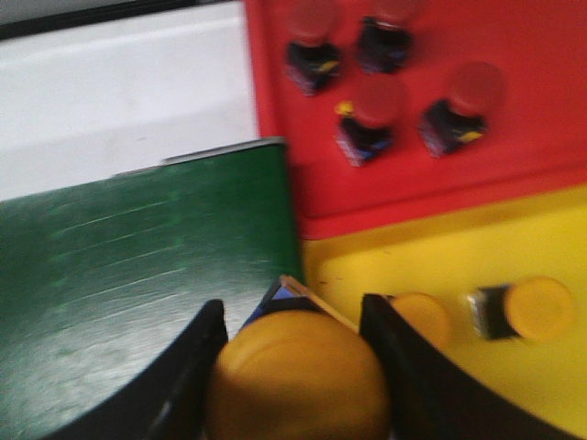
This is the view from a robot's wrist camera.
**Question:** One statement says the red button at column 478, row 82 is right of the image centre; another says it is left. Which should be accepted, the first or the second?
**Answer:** The first

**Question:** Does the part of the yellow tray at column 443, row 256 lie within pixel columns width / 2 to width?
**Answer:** Yes

